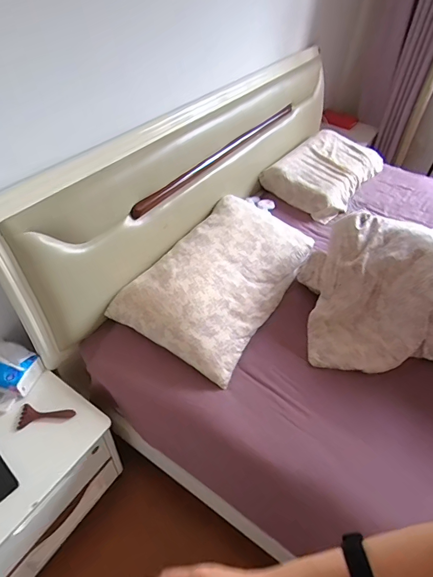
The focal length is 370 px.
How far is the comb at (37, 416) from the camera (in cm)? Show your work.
Edges: (16, 426), (76, 413)
Physical size ≈ 16.3 cm
Size in the image = √((76 - 16)² + (426 - 413)²) = 61 px
Depth = focal length × physical size / size in the image = 370 × 16.3 / 61 = 98.9 cm
